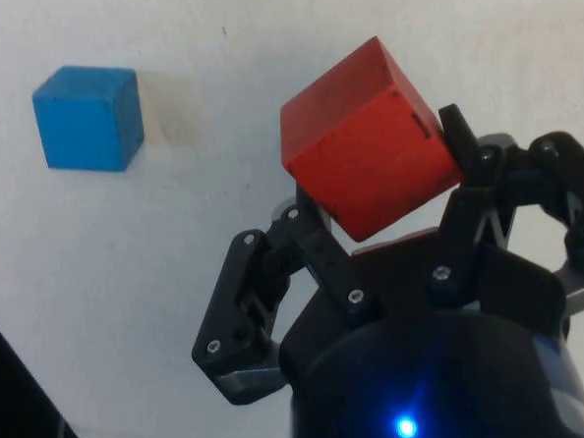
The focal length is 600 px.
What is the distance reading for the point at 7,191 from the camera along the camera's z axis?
1.508 feet

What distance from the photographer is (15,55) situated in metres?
0.399

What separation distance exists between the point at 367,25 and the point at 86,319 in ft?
1.141

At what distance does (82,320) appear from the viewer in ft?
1.747

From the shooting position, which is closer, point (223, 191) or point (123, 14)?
point (123, 14)

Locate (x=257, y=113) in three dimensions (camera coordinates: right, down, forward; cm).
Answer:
(-2.4, -7.2, 40.8)

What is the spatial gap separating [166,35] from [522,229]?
0.286 m

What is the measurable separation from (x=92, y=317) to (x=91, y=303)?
0.65 inches

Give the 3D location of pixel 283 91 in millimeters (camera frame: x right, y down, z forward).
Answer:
(-5, -84, 398)

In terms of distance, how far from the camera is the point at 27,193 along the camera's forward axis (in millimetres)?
460

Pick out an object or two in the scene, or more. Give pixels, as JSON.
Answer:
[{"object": "block", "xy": [368, 139]}]

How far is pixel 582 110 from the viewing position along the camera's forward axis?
0.391 m

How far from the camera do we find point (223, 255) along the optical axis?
480 mm

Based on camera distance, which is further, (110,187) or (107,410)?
(107,410)

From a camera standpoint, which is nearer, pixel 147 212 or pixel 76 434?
pixel 147 212

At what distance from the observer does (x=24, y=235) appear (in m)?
0.483

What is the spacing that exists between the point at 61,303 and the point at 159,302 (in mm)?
87

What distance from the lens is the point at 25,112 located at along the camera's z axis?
16.59 inches
